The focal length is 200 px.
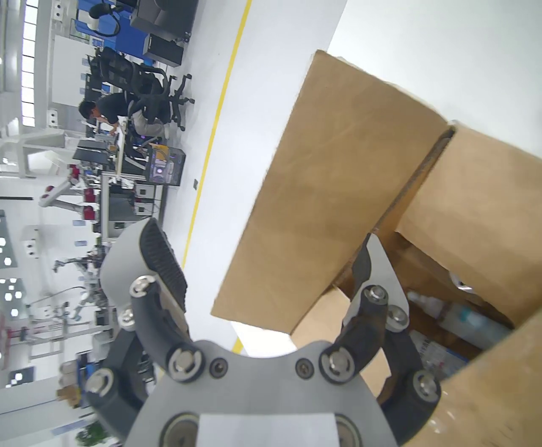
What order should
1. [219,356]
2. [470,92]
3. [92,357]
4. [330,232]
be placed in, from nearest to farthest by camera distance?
1. [219,356]
2. [330,232]
3. [470,92]
4. [92,357]

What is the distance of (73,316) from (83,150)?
3.74 m

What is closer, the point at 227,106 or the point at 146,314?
the point at 146,314

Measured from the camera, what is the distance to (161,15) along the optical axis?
2.24 meters

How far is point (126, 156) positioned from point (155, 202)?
0.79m

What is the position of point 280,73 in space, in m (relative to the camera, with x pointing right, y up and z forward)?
(0.115, 1.038, 1.341)

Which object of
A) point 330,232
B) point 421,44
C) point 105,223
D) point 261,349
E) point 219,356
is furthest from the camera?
point 105,223

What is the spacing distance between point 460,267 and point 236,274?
22.2cm

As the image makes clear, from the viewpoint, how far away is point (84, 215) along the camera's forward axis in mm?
3007

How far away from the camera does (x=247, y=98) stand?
162.5cm

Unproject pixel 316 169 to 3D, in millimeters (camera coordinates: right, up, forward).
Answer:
(47, 49, 178)

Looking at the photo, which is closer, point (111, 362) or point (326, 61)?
point (111, 362)

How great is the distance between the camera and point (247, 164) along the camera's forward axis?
1638 mm

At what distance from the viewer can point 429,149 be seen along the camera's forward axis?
0.17m

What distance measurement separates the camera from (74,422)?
319.4cm

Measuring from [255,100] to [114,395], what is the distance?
1.80m

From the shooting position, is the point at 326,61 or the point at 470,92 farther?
the point at 470,92

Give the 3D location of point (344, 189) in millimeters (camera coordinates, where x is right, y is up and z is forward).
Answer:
(75, 34, 189)

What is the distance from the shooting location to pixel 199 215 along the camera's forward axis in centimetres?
233.5

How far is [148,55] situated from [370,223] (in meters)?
3.79

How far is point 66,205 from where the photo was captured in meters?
2.94

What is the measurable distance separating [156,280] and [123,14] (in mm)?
4205

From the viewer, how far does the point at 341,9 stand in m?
1.00
